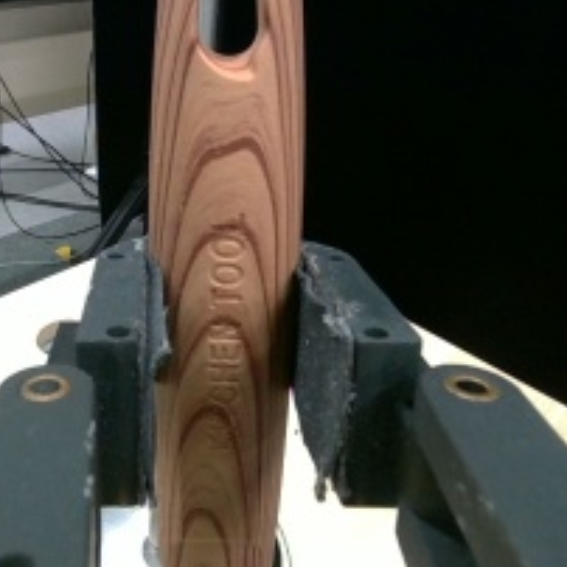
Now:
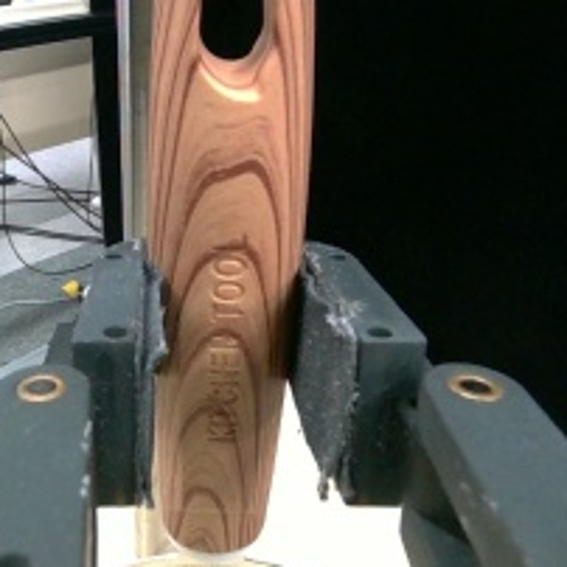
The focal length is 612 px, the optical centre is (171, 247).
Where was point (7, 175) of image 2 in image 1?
[2, 145]
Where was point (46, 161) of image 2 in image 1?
[43, 125]
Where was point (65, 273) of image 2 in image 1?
[58, 238]
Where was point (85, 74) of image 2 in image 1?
[85, 39]
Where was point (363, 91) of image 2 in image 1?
[357, 47]
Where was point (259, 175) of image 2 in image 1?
moved
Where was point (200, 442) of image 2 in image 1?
moved
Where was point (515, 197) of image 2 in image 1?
[500, 150]
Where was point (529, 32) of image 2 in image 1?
out of view
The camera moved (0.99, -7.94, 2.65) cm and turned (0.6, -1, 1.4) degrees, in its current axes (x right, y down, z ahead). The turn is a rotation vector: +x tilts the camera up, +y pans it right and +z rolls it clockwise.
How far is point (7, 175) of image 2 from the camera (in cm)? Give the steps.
Match in image 1: (2, 145)
Lens distortion: small
Without the rotation = (2, 145) rotated by (-0.6, 1, -1.4) degrees = (11, 156)
Parallax in y = 156 - 175 = -19 px
Pixels from centre = 156 - 247 = -91 px
Depth = (focal length · move down - pixels from centre · move ahead) / parallax = (612 · (-7.94) - (-91) · 2.65) / (-19) = (-4859.28 - (-241.15)) / (-19) = -4618.13 / (-19) = 243.1 cm
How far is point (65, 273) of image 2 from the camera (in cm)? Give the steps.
Match in image 1: (58, 238)
Lens distortion: small
Without the rotation = (58, 238) rotated by (-0.6, 1, -1.4) degrees = (69, 247)
Parallax in y = 247 - 273 = -26 px
Pixels from centre = 247 - 247 = 0 px
Depth = (focal length · move down - pixels from centre · move ahead) / parallax = (612 · (-7.94) - 0 · 2.65) / (-26) = (-4859.28 - 0) / (-26) = -4859.28 / (-26) = 186.9 cm
